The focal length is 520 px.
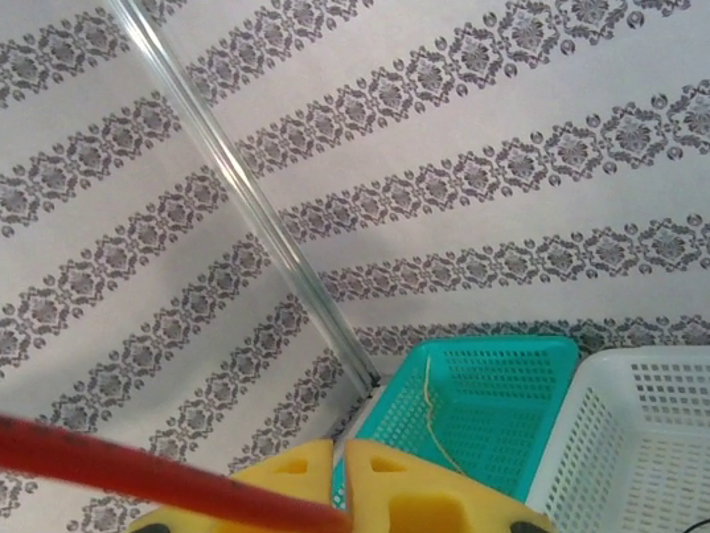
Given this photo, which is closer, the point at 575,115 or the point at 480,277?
the point at 575,115

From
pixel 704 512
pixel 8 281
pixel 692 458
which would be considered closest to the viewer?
pixel 704 512

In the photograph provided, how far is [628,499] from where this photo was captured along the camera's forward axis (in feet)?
1.87

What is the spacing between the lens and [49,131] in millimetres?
678

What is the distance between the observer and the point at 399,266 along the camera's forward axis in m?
0.83

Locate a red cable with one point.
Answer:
(37, 451)

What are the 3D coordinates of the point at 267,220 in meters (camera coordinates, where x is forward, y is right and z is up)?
(0.899, -0.152, 0.080)

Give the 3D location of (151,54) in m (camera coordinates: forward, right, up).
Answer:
(0.780, -0.312, 0.324)

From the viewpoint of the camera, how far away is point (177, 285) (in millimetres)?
793

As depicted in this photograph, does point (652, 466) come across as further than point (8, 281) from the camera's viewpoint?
No

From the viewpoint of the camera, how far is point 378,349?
99.5 centimetres

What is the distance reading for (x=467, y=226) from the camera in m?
0.71

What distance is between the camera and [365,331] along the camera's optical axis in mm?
982

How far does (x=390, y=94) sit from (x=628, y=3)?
0.876 feet

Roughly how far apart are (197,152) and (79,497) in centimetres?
53.3

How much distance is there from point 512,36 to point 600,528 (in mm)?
517

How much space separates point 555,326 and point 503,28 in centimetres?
40.1

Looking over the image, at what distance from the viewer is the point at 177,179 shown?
2.649ft
